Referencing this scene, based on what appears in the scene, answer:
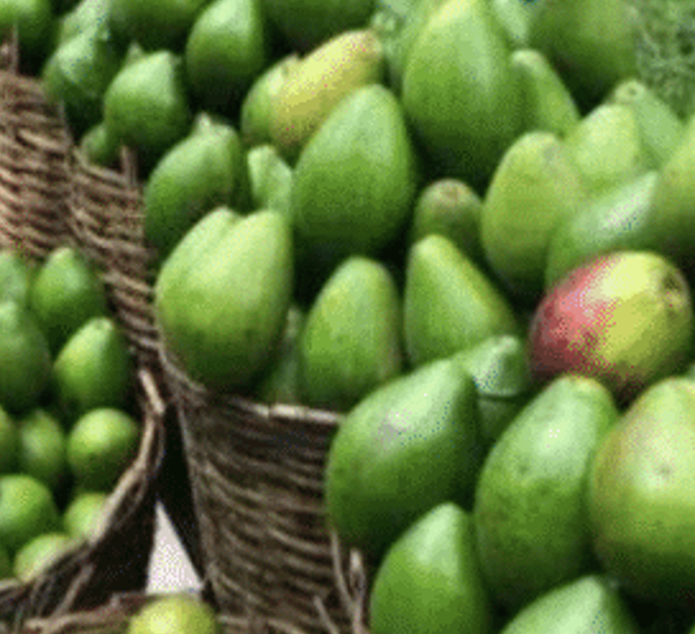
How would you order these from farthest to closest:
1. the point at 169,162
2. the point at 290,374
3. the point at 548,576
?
1. the point at 169,162
2. the point at 290,374
3. the point at 548,576

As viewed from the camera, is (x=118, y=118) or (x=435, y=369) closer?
(x=435, y=369)

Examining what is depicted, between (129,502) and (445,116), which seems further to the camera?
(129,502)

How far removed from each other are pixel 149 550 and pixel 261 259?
680 millimetres

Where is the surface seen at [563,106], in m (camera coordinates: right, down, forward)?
(0.23, -0.23, 2.21)

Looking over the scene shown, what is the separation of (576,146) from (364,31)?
1.57 feet

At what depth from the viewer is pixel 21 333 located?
2.59 meters

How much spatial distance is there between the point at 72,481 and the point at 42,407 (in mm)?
121

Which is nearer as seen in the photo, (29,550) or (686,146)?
(686,146)

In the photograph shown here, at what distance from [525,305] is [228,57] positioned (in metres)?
0.79

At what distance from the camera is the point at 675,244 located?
5.66 ft

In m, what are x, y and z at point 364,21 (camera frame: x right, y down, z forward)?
(0.02, -0.37, 2.61)

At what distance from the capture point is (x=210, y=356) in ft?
6.65

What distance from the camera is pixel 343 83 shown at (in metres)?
2.33

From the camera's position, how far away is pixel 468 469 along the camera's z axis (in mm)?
1704

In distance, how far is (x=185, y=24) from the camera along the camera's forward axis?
2.73 metres

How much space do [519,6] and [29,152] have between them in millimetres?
982

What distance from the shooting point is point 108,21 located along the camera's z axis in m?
2.89

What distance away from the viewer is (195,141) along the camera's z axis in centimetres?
240

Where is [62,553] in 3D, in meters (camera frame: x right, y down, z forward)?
(-0.33, 0.27, 2.39)

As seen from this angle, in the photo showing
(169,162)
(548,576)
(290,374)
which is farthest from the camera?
(169,162)

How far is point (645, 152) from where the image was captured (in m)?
2.01

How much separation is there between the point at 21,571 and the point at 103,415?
0.26 m
